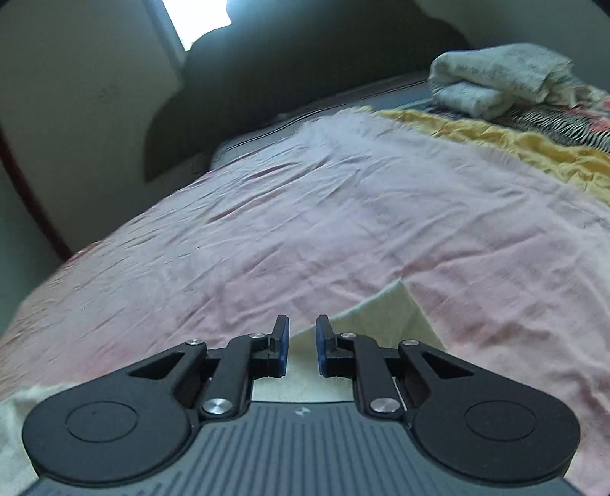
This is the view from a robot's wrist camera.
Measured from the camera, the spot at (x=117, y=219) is 126.9 cm away.
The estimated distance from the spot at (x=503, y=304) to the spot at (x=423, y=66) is 154.4 cm.
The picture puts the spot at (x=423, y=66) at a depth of 115.9 cm.
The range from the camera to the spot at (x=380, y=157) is 30.2 cm.
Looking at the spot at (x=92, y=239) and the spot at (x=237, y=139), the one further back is the spot at (x=92, y=239).
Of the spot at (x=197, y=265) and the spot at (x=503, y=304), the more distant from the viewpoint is the spot at (x=197, y=265).
